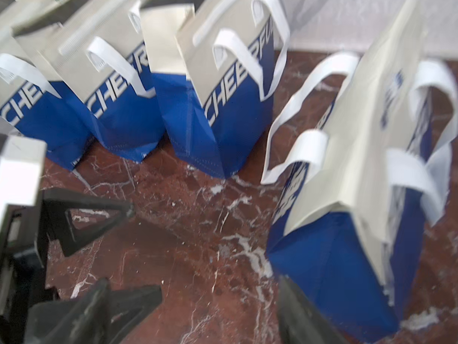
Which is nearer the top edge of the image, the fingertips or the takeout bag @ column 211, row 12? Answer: the takeout bag @ column 211, row 12
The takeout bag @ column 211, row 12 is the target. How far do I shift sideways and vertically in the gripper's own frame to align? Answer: 1.8cm to the right / 8.5cm up
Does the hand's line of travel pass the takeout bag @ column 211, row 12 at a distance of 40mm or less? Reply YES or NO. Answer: NO
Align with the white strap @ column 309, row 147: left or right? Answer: right
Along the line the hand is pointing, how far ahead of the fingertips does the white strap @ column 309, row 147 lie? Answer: 10.3cm
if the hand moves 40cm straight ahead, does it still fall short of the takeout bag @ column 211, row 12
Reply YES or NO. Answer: NO
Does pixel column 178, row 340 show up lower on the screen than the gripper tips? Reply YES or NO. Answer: YES
